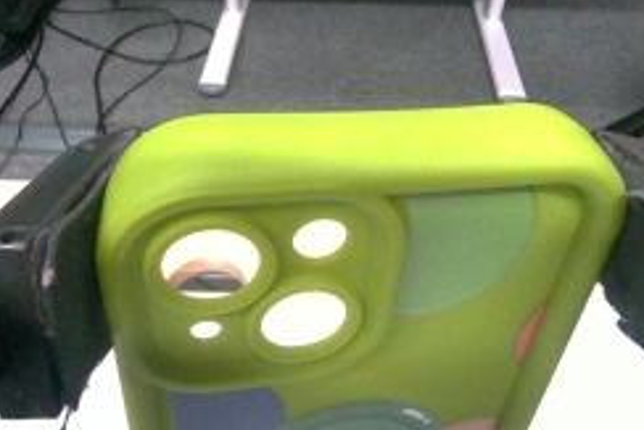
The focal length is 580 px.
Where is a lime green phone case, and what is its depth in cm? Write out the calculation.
Location: (352, 257)
Opposite edges: (104, 291), (598, 273)
Size in pixels = √((598 - 104)² + (291 - 273)²) = 494 px
True size ≈ 6.9 cm
Depth = focal length · true size / size in pixels = 580 · 6.9 / 494 = 8.1 cm
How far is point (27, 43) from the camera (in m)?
1.60
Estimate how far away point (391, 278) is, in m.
0.08
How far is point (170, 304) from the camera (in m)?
0.08
